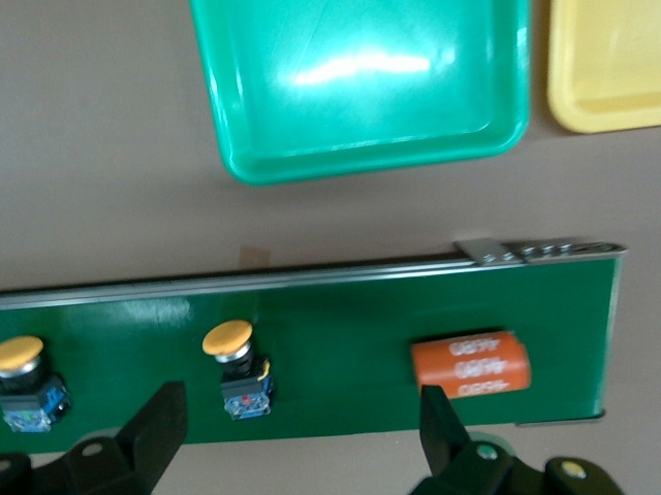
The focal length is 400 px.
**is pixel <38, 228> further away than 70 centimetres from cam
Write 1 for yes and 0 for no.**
0

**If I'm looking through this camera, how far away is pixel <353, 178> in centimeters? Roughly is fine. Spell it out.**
thirty-six centimetres

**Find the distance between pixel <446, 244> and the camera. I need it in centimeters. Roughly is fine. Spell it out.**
thirty-eight centimetres

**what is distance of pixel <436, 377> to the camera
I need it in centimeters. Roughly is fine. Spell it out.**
thirty-one centimetres

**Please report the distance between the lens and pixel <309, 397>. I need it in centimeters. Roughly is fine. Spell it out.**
thirty-five centimetres

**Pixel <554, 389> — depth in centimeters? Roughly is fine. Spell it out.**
thirty-four centimetres

